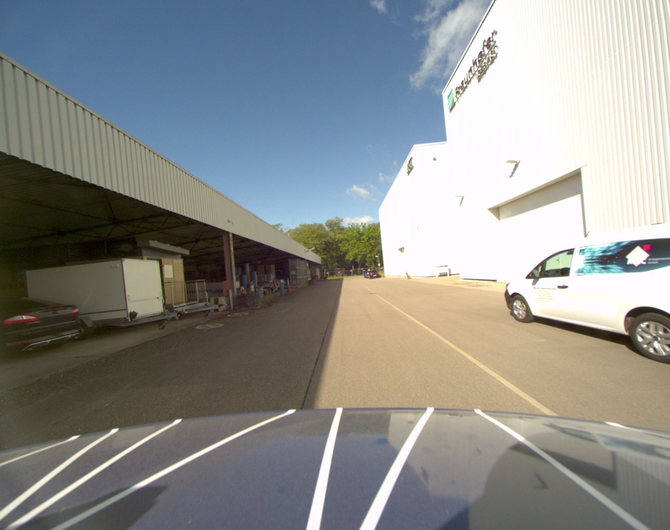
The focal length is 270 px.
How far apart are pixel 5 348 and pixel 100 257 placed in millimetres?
5468

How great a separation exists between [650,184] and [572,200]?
3457mm

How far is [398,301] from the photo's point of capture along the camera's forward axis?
13.5 metres

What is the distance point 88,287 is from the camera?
8.27 m

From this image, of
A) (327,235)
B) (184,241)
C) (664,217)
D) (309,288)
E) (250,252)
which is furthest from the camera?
(327,235)

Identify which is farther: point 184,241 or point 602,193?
point 184,241

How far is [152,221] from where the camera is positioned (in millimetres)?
14858

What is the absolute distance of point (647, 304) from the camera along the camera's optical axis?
3404 millimetres

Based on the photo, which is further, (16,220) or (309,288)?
(309,288)

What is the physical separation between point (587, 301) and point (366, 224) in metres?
77.1

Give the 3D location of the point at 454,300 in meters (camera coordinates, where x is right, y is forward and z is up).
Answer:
(5.12, 11.34, -1.53)

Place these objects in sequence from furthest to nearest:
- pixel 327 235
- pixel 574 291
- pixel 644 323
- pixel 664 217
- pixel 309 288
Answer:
pixel 327 235, pixel 309 288, pixel 664 217, pixel 574 291, pixel 644 323

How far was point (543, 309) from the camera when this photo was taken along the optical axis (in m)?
5.26

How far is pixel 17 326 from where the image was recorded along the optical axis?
5.83m

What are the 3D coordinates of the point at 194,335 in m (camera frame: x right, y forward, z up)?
(-4.39, 8.42, -2.19)

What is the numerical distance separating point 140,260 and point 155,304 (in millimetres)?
2056

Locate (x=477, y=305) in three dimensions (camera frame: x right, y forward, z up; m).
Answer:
(5.13, 9.51, -1.47)

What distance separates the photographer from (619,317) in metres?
3.78

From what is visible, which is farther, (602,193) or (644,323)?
(602,193)

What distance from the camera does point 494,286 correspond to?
47.0 ft

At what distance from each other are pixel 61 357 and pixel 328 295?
46.8 feet

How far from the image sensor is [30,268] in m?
10.4

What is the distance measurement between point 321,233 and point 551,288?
2866 inches
